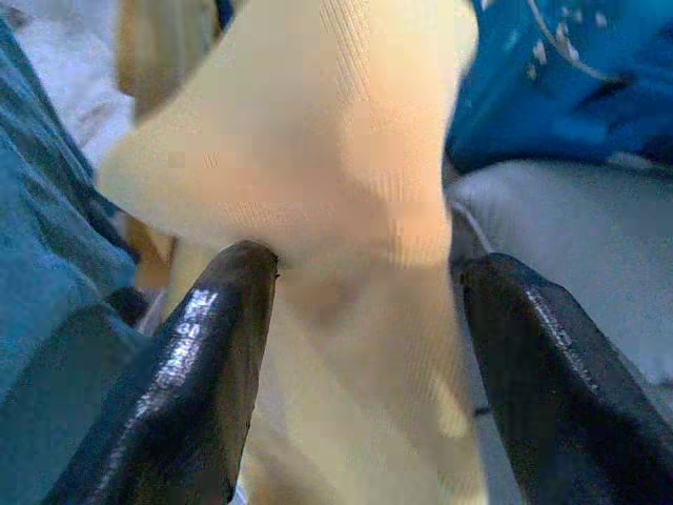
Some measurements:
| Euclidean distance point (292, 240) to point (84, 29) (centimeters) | 124.9 |
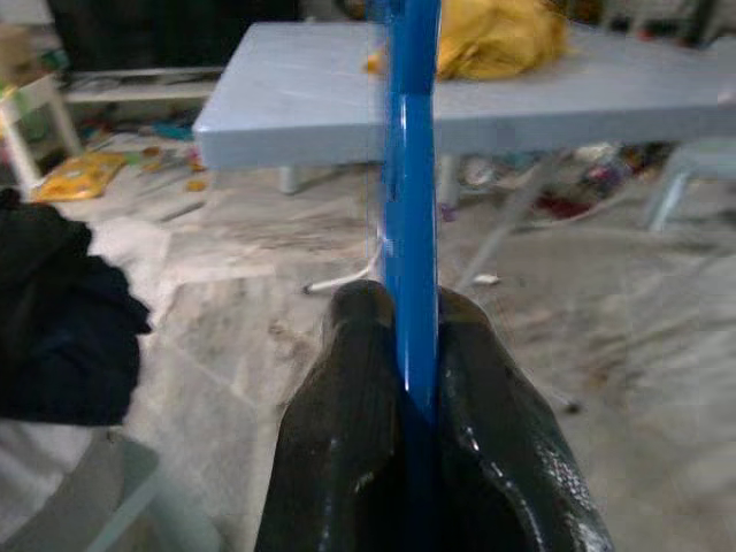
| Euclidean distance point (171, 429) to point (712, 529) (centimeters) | 104.9 |
